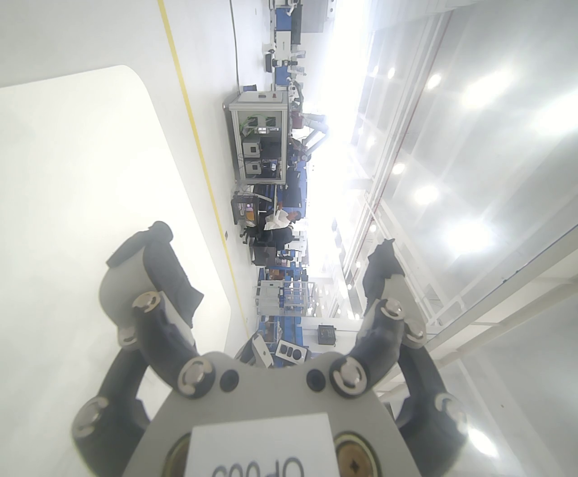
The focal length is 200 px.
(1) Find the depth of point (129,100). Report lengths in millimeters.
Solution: 334 mm.
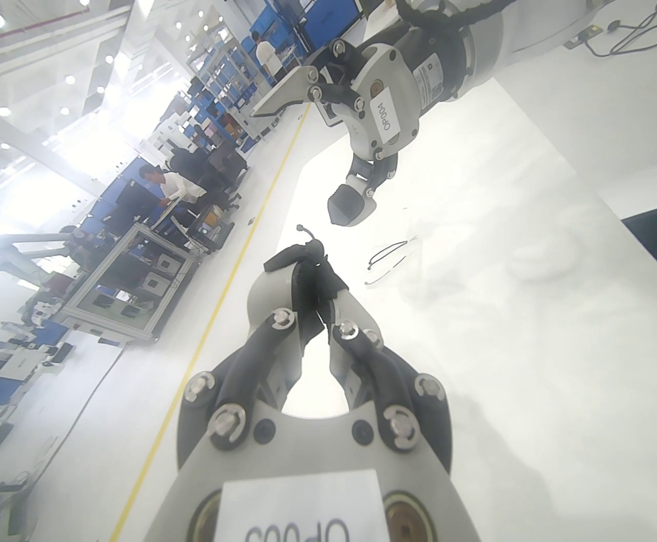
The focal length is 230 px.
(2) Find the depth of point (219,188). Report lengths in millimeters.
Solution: 3806 mm.
